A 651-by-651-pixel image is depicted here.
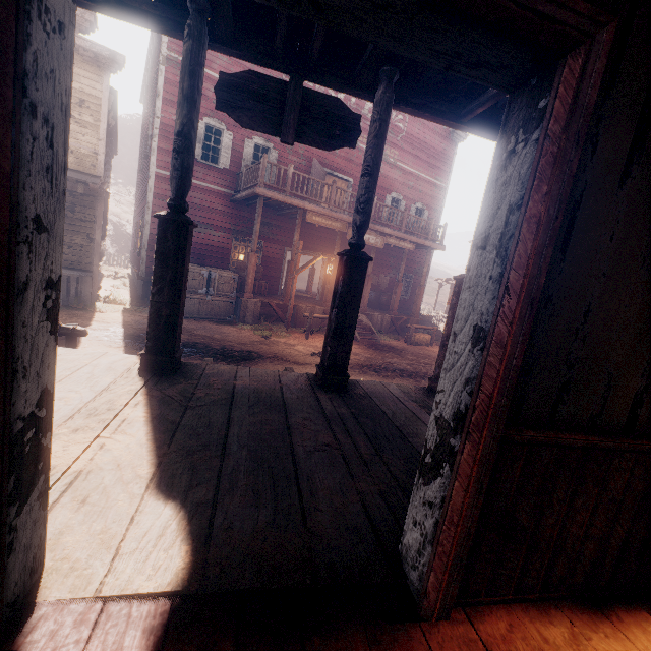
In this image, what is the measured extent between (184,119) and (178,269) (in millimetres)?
1450

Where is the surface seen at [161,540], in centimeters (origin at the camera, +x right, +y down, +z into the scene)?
(-76, 99, 150)

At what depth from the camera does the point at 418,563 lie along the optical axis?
148 cm

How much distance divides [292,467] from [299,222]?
11589mm

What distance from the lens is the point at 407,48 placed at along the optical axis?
3.88 feet

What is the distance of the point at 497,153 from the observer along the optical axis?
1.35 metres

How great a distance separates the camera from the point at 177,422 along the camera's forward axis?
101 inches

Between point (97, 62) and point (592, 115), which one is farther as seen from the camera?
point (97, 62)

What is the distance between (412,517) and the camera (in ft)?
5.17

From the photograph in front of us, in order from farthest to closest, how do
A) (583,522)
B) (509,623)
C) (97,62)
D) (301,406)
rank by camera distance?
(97,62)
(301,406)
(583,522)
(509,623)

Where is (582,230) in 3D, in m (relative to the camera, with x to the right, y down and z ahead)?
(1.01, -0.37, 1.28)

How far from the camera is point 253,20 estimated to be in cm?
346

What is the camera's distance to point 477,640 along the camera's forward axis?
1334 millimetres

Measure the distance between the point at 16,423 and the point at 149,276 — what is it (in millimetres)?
13396

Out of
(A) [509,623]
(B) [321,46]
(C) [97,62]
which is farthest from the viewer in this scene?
(C) [97,62]

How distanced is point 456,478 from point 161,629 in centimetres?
122

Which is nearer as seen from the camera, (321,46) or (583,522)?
(583,522)

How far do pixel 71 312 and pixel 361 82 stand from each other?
979 cm

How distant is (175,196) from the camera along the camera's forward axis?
3330 mm

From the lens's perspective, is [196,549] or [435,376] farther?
[435,376]

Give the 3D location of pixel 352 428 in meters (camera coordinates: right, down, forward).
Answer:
(0.25, 0.96, 3.01)

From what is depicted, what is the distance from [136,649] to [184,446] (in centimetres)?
124

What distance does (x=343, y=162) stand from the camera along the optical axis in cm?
1609
